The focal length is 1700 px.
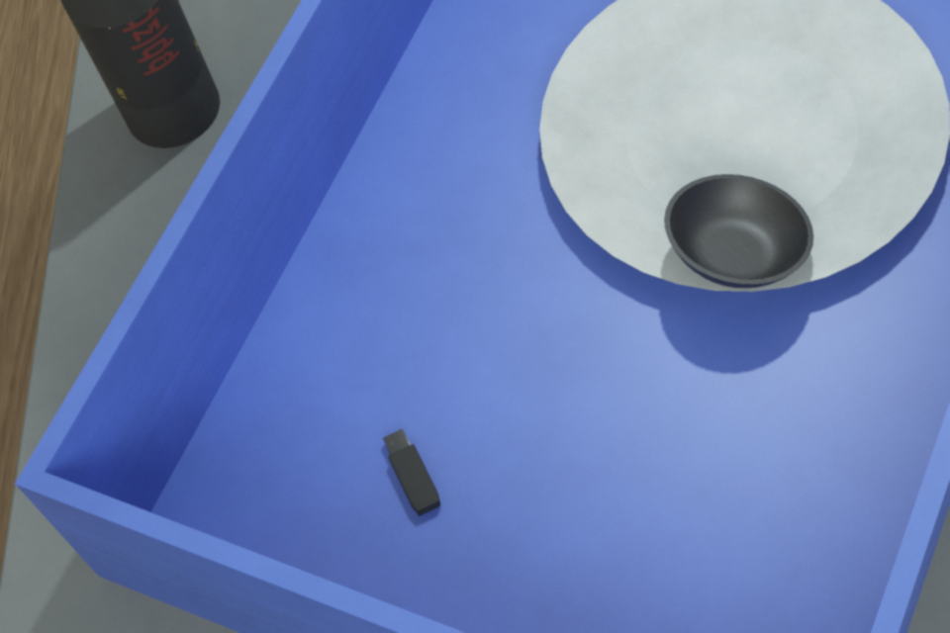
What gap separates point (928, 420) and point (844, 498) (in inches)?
2.46

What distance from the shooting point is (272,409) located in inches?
36.91

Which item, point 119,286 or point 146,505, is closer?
point 146,505

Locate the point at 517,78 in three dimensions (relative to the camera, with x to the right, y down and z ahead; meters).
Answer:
(0.025, -0.143, 1.027)

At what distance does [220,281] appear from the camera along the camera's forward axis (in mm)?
912

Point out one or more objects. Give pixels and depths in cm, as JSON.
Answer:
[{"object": "bowl", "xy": [738, 230], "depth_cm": 93.4}, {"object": "plate", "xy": [745, 112], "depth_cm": 98.7}]

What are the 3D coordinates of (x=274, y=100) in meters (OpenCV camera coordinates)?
(-0.107, -0.115, 0.909)

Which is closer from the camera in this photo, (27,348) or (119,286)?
(119,286)

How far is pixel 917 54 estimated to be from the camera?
0.975 meters

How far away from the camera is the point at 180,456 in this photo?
930 millimetres

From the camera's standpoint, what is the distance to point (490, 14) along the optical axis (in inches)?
41.53

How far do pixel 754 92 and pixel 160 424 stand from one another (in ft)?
1.280

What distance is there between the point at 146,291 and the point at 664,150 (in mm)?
315

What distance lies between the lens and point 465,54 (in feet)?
3.418

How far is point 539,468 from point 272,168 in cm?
21.9

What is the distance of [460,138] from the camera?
1011 mm

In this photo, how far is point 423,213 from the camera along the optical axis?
0.988 meters

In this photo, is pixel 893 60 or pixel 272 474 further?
pixel 893 60
